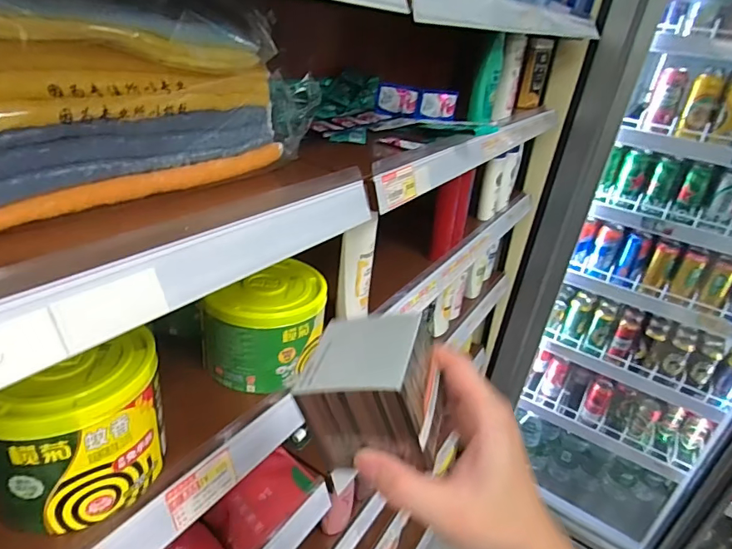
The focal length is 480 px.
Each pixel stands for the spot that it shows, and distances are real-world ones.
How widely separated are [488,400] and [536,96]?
3.518 ft

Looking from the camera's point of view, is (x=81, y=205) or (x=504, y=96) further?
(x=504, y=96)

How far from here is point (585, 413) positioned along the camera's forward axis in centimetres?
179.0

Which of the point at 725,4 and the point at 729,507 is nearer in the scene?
the point at 725,4

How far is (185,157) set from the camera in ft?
1.283

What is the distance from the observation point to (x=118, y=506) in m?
0.381

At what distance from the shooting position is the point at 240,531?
24.54 inches

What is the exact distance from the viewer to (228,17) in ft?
1.119

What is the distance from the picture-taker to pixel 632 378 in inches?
63.87

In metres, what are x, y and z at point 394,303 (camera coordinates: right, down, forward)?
(0.046, 0.046, 0.768)

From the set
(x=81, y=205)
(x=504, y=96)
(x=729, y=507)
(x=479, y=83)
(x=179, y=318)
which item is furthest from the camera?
(x=729, y=507)

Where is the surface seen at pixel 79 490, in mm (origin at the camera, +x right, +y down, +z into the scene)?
(-216, 163, 359)

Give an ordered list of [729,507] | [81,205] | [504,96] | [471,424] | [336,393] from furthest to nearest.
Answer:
[729,507], [504,96], [81,205], [471,424], [336,393]

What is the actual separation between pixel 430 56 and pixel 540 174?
48.1 centimetres

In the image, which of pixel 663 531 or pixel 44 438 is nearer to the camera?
pixel 44 438

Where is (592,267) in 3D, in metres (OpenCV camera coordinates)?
(0.728, -0.023, 1.529)

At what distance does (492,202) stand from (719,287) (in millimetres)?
815

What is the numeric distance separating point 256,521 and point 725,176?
1396 millimetres

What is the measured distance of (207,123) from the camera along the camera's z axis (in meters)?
0.399

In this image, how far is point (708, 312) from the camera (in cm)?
137.0

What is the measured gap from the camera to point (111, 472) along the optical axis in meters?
0.365

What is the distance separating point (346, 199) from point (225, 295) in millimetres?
163

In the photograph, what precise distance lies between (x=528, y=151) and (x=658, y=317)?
718mm
